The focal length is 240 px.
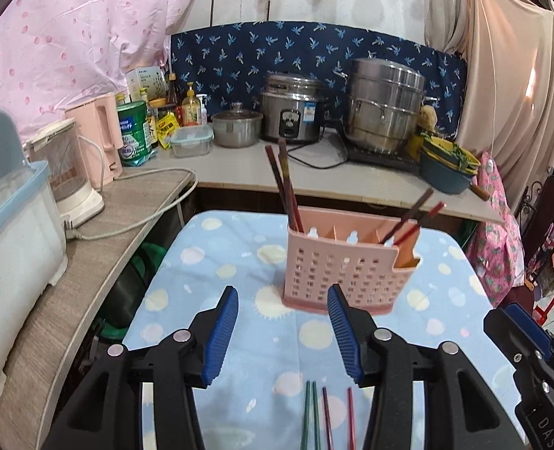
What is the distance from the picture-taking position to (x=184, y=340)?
0.238 ft

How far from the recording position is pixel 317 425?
8.05 inches

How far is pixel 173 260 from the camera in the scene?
1.368ft

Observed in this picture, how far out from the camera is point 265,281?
0.39 meters

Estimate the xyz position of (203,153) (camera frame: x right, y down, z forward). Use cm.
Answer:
(-24.5, -23.9, 73.5)

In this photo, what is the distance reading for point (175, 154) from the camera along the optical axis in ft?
2.35

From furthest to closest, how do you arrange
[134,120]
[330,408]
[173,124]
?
[173,124] → [134,120] → [330,408]

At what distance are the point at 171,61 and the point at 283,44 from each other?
0.56 m

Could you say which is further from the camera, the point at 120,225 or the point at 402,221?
the point at 120,225

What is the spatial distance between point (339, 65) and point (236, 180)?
736 mm

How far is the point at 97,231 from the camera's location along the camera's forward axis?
370mm

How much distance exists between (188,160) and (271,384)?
0.67 meters

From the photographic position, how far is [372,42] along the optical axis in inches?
29.18

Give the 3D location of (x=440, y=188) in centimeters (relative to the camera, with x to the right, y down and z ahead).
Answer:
(55.4, -12.6, 65.7)

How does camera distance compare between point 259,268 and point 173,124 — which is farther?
point 173,124

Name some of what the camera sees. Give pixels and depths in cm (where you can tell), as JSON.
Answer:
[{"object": "pink perforated utensil caddy", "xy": [343, 275], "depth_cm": 29.5}, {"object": "rice cooker", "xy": [293, 110], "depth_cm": 74.6}, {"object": "grey counter", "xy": [358, 183], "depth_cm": 63.3}, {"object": "blue dotted table", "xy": [220, 271], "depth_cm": 40.5}, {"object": "steel steamer pot", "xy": [383, 104], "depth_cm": 61.3}, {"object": "plastic tub", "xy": [9, 256]}]

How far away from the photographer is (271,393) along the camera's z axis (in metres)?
0.24

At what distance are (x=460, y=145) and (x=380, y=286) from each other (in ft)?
3.33
